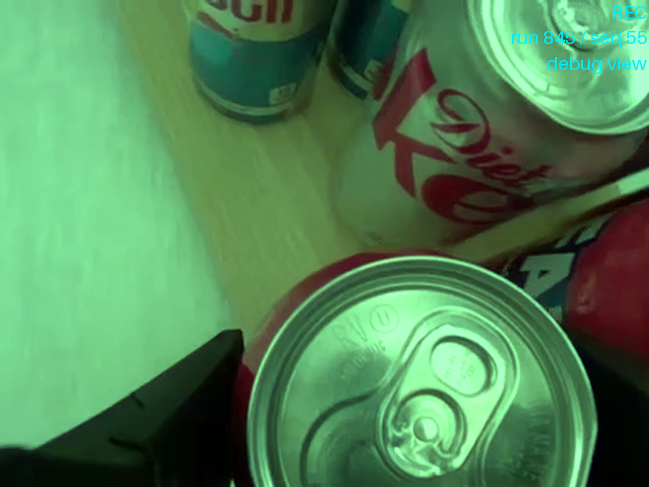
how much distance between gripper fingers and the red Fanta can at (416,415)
3.2 cm.
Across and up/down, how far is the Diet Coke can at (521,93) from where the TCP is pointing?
Right 2.5 cm, up 5.5 cm.
